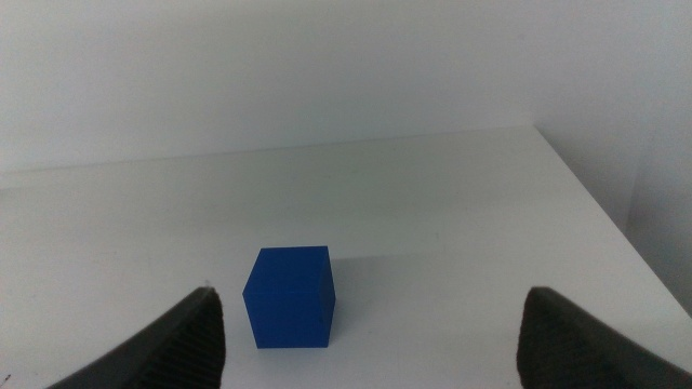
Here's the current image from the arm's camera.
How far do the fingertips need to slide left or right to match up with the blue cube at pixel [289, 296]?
Left 4.1 centimeters.
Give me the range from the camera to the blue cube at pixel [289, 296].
30.8 centimeters.
